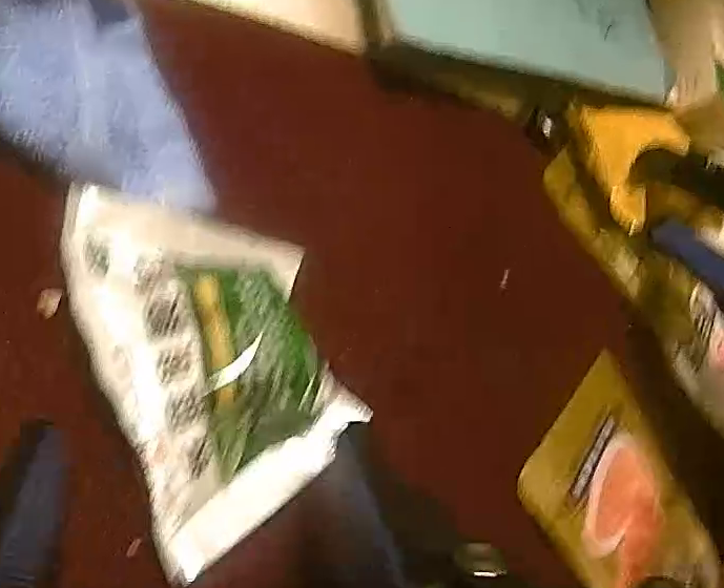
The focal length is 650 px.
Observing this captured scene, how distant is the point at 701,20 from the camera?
275 millimetres

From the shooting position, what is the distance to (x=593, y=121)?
0.797 feet

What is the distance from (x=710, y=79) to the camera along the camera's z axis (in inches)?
10.21

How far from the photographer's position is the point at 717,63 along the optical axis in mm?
264
